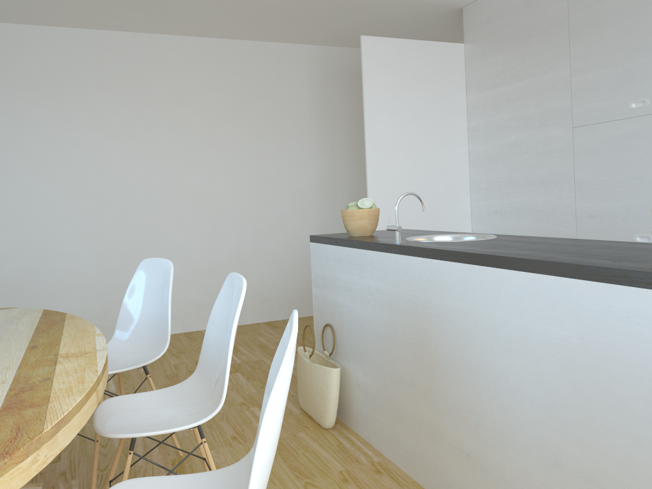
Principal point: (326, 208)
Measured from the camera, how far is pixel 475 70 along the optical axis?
4593mm

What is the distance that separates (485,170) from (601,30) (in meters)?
1.39

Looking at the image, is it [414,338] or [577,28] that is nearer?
[414,338]

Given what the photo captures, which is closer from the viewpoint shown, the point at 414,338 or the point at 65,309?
the point at 414,338

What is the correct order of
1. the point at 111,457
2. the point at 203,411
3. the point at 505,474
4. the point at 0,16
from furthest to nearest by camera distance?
the point at 0,16 > the point at 111,457 > the point at 203,411 > the point at 505,474

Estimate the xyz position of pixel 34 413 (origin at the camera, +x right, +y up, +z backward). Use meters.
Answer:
(-0.61, -0.43, -1.18)

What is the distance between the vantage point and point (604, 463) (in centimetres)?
141

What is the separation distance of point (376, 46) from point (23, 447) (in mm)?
3893

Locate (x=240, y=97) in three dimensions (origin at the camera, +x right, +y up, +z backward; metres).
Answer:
(-0.81, 1.06, -5.35)

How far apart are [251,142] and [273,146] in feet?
0.73

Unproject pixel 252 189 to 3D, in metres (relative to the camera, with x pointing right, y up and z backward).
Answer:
(-0.70, 0.19, -5.39)

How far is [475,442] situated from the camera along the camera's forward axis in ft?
6.21

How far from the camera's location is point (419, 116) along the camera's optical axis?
14.9ft

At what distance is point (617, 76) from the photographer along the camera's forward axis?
3382 millimetres

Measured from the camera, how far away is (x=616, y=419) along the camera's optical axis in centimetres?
137

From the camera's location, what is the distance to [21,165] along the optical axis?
182 inches

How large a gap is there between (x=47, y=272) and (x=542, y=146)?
404 centimetres

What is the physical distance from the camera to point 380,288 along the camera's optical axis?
2.46m

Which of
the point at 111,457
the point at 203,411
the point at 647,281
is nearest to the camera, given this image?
the point at 647,281

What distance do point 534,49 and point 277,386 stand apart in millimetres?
3618

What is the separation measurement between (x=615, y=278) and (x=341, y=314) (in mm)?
1666

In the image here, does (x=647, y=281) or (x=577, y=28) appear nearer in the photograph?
(x=647, y=281)

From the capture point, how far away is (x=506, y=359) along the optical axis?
68.2 inches
